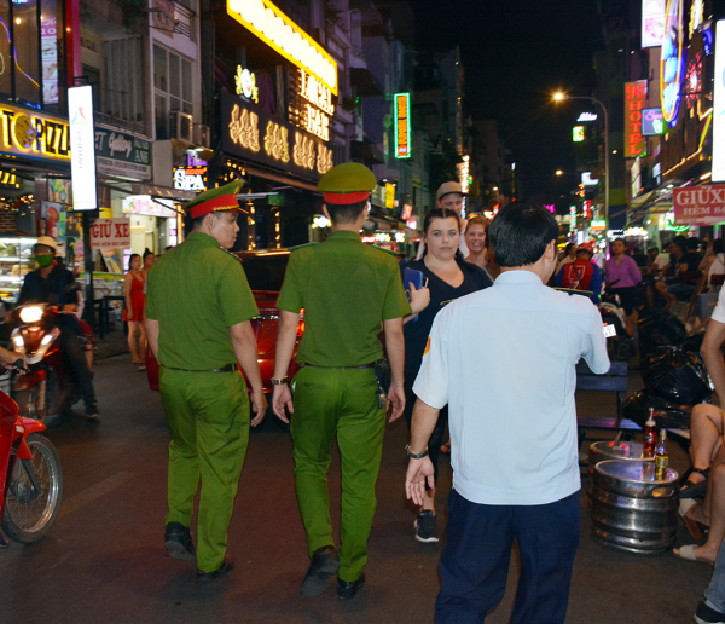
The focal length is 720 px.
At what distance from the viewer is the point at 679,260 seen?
14.1 m

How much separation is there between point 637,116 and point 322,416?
118ft

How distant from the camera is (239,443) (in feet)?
12.9

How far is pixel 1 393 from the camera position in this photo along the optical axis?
427cm

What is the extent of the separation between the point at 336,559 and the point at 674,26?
914 inches

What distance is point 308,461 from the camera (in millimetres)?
3760

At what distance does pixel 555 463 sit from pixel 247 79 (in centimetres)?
2164

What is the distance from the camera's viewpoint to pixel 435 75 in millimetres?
63000

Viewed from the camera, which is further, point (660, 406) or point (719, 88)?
point (719, 88)

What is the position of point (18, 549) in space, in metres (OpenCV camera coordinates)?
(-2.18, 1.50, 4.55)

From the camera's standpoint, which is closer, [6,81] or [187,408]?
[187,408]

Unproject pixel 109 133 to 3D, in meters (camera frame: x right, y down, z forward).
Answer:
(-5.57, -3.92, 15.78)

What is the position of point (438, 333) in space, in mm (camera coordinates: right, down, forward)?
(263, 74, 2500)

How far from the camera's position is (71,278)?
8.63 metres

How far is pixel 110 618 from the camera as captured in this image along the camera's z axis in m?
3.62

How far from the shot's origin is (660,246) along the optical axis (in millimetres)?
30578

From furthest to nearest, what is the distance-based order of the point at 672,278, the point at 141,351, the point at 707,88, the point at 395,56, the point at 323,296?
the point at 395,56 > the point at 707,88 > the point at 672,278 > the point at 141,351 > the point at 323,296

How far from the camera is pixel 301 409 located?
3648 mm

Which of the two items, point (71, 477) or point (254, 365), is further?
point (71, 477)

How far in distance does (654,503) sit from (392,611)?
1.80 m

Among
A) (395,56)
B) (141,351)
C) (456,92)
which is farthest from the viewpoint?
(456,92)

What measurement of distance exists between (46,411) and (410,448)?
6413mm

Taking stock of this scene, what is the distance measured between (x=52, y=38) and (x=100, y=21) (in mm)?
2292
